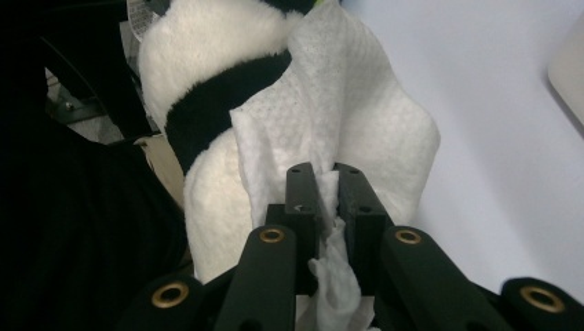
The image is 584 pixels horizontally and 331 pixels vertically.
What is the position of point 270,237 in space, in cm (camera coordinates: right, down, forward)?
(-0.5, 1.7, 7.2)

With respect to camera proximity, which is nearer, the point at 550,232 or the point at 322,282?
the point at 322,282

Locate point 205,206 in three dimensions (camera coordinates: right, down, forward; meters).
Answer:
(-0.037, 0.018, 0.130)

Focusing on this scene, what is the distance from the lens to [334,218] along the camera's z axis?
9.7cm

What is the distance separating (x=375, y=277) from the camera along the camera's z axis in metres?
0.077

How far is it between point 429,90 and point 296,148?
0.721 feet

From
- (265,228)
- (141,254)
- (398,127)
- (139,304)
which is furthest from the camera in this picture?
(141,254)

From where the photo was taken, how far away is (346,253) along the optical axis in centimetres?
8.4

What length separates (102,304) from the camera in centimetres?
29.2

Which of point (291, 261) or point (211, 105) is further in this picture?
point (211, 105)

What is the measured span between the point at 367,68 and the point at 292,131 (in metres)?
0.039

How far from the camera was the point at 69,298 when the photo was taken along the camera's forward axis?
28.1 cm

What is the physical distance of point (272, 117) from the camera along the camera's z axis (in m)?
0.117

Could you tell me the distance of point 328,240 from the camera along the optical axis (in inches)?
3.42

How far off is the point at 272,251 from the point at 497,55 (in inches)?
13.32

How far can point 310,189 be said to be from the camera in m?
0.089

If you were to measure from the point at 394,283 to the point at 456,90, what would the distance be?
10.83 inches

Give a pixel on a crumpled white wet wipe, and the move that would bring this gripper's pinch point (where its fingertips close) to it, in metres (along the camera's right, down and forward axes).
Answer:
(336, 145), offset (0.009, -0.014, 0.005)
